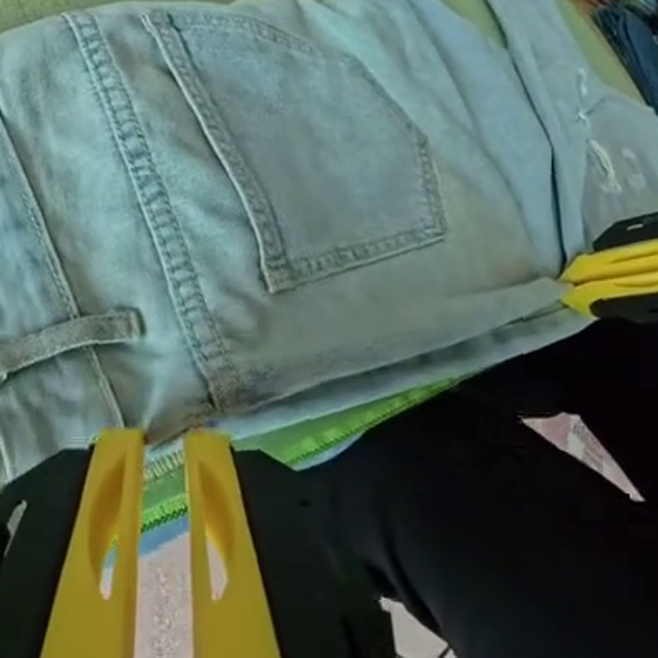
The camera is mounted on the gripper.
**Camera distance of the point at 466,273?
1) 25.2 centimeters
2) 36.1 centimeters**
2

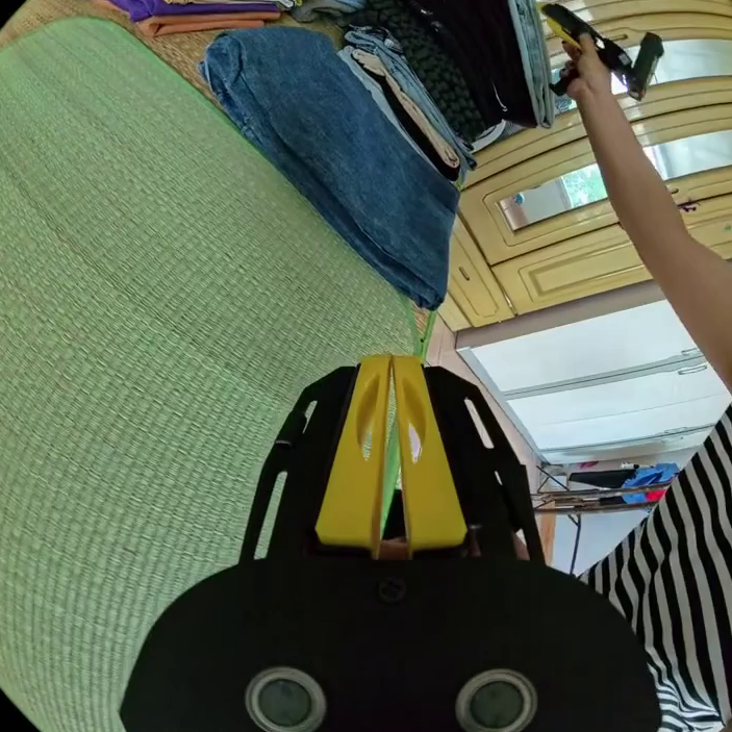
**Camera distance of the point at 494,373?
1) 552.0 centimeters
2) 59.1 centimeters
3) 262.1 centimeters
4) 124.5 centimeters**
3

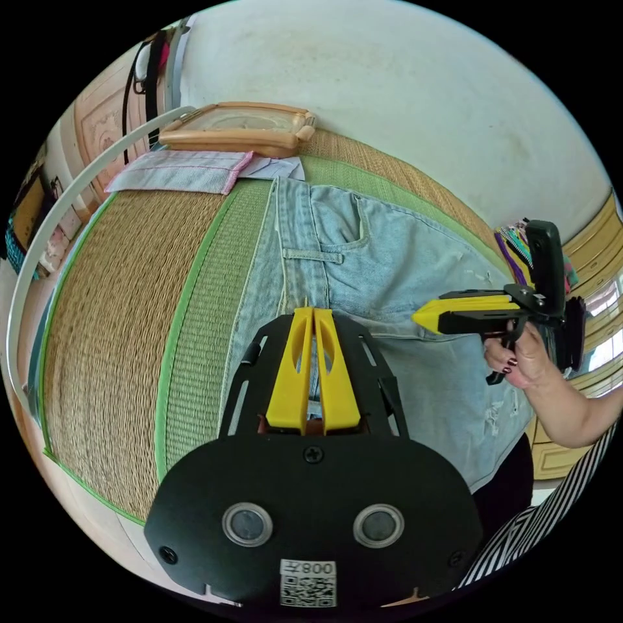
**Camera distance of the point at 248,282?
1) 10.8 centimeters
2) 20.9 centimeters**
2

